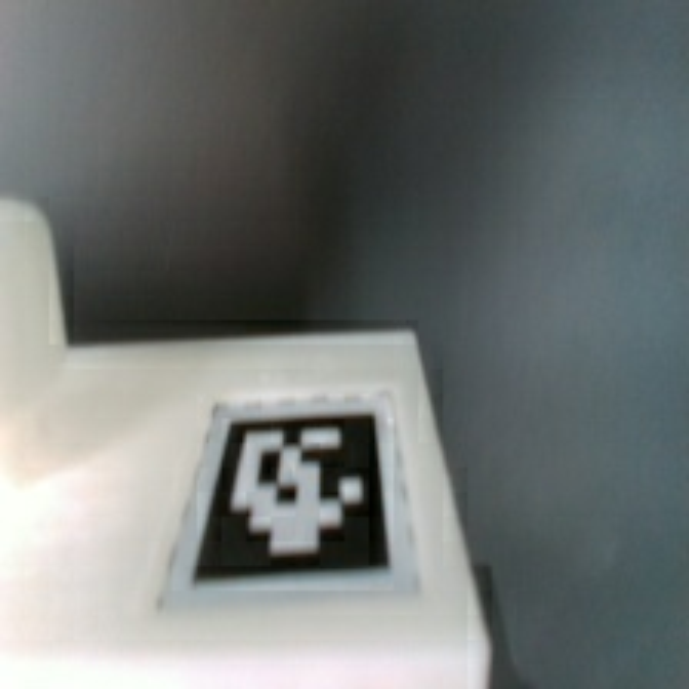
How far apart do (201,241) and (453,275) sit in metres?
0.062

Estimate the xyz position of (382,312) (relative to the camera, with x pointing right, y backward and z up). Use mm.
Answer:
(8, -123, 4)

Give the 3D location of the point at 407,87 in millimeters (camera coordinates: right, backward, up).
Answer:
(13, -111, 32)

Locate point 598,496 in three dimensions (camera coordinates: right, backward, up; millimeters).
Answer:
(71, -138, -25)

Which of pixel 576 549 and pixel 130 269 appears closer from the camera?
pixel 130 269

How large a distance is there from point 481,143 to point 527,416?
4.5 centimetres

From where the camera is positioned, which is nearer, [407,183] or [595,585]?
[407,183]

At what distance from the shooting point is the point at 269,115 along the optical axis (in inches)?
4.36

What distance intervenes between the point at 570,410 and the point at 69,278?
5.10 inches

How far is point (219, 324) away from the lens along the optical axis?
0.122 metres

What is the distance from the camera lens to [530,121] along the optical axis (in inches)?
4.49

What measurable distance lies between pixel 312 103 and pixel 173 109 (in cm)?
3.1

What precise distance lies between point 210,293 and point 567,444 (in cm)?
9.8

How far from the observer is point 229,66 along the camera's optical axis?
4.25 inches

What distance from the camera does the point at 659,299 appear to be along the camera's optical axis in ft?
0.412

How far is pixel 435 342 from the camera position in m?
0.126

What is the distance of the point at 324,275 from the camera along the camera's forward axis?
12.0 cm

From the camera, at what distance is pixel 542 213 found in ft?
0.391

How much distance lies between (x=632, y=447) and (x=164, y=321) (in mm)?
127

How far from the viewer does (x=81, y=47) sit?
106mm

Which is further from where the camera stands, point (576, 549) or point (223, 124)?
point (576, 549)
